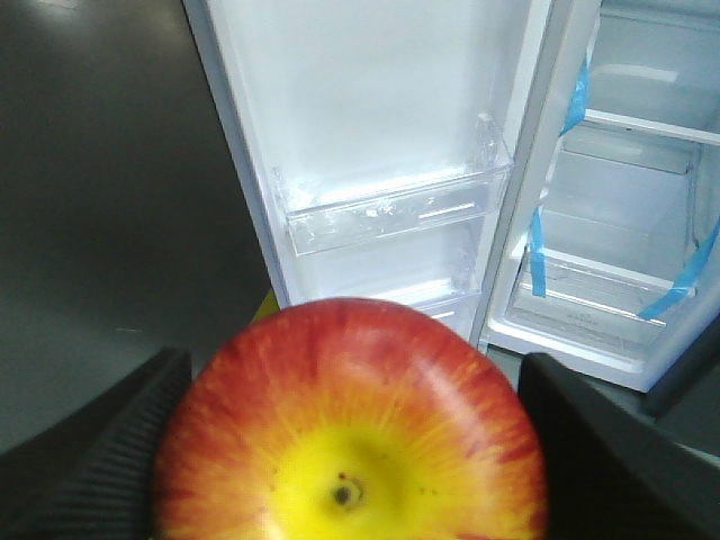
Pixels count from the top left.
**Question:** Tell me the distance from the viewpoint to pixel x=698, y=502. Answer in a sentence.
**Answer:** The depth is 64 millimetres.

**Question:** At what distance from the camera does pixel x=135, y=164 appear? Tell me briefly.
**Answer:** Around 1785 millimetres.

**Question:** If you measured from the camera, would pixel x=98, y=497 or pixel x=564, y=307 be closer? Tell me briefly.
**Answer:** Going with pixel x=98, y=497.

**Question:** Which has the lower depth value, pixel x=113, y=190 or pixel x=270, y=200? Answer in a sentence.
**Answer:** It looks like pixel x=270, y=200 is nearer.

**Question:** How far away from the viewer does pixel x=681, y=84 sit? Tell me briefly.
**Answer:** Maybe 1117 millimetres.

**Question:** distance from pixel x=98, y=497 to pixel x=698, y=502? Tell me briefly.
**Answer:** Best guess: 74 millimetres.

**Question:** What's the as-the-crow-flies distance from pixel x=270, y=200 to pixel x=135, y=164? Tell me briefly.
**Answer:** Best guess: 1300 millimetres.

